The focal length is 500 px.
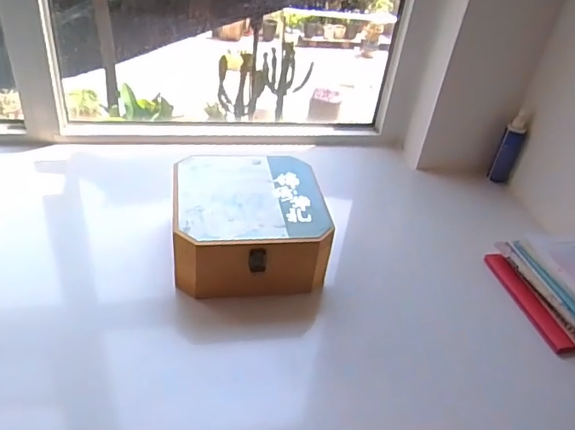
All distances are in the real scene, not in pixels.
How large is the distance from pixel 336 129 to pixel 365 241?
13.29 inches

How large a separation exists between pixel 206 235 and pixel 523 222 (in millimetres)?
740

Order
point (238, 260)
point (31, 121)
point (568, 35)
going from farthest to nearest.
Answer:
point (31, 121), point (568, 35), point (238, 260)

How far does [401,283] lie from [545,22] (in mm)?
678

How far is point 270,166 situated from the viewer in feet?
2.885

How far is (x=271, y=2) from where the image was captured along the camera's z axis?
1680mm

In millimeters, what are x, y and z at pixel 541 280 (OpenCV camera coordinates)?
(424, 109, 829)

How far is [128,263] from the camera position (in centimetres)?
144.6

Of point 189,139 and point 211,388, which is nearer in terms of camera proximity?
point 189,139

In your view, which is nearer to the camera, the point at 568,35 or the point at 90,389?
the point at 568,35

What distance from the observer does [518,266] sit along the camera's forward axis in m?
0.865

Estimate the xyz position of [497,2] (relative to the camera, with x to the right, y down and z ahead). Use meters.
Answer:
(0.453, -0.461, 1.069)

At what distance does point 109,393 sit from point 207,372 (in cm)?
28.8

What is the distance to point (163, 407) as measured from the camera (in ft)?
4.821

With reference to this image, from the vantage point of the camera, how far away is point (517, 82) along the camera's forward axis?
3.473 feet

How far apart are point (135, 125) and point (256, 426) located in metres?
0.899

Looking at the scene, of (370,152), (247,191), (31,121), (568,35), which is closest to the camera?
(247,191)

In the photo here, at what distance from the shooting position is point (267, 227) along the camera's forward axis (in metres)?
0.739

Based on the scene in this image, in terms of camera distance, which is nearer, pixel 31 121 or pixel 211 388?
pixel 31 121

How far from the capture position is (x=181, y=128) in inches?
48.10

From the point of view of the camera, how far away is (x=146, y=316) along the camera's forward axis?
1475mm

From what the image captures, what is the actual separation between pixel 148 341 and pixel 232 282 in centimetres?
85.8

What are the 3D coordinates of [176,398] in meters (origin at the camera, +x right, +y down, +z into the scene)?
(-0.328, 0.542, 1.475)
